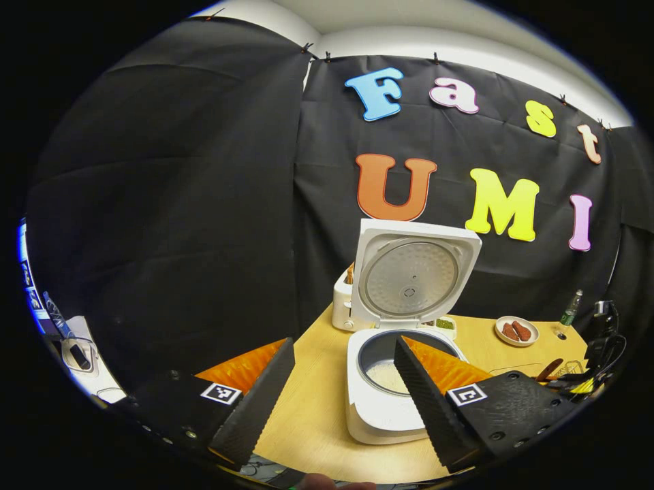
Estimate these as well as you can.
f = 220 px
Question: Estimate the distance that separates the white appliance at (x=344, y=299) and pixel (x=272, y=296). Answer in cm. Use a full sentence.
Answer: In the real scene, the white appliance at (x=344, y=299) and pixel (x=272, y=296) are separated by 40.8 centimetres, point to point.

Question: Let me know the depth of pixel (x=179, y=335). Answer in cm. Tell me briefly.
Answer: Pixel (x=179, y=335) lies at roughly 56.6 centimetres from the camera.

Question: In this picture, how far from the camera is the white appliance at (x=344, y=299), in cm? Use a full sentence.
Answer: The camera sees the white appliance at (x=344, y=299) at a depth of 57.2 centimetres.

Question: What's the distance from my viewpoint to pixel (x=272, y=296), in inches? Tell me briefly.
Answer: The camera sees pixel (x=272, y=296) at a depth of 34.0 inches.

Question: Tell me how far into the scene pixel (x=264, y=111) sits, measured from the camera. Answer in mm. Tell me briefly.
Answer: In camera coordinates, pixel (x=264, y=111) has a depth of 636 millimetres.

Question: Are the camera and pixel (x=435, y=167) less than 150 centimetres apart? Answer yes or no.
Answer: Yes

